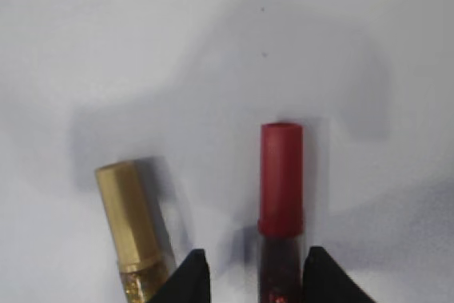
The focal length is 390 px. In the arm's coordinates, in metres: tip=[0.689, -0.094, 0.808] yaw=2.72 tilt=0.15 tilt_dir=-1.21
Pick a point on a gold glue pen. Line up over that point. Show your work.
Gold glue pen: at (134, 232)
Spot straight below the gripper: (253, 259)
Gap right in the image: about -0.035 m
Gap up in the image: about 0.010 m
Image right, in the arm's axes = (cos(yaw), sin(yaw)) = (cos(2.72), sin(2.72)) = (-0.912, 0.409)
Image up, in the arm's axes = (-sin(yaw), cos(yaw)) = (-0.409, -0.912)
Move = gap right * image right + gap up * image up = -0.035 * (-0.912, 0.409) + 0.010 * (-0.409, -0.912) = (0.028, -0.023) m
New position = tip + move = (0.689, -0.094) + (0.028, -0.023) = (0.717, -0.117) m
Length of the move = sqrt(0.028^2 + (-0.023)^2) = 0.036 m
Lined up to begin with (within 0.02 m)? 0.036 >= 0.02, so no
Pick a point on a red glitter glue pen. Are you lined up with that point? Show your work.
Red glitter glue pen: at (280, 241)
Spot straight below the gripper: (253, 259)
Gap right in the image: about 0.009 m
Gap up in the image: about 0.009 m
Image right, in the arm's axes = (cos(yaw), sin(yaw)) = (cos(2.72), sin(2.72)) = (-0.912, 0.409)
Image up, in the arm's axes = (-sin(yaw), cos(yaw)) = (-0.409, -0.912)
Move = gap right * image right + gap up * image up = 0.009 * (-0.912, 0.409) + 0.009 * (-0.409, -0.912) = (-0.012, -0.005) m
New position = tip + move = (0.689, -0.094) + (-0.012, -0.005) = (0.677, -0.099) m
Length of the move = sqrt((-0.012)^2 + (-0.005)^2) = 0.013 m
Lined up (within 0.02 m)? 0.013 < 0.02, so yes
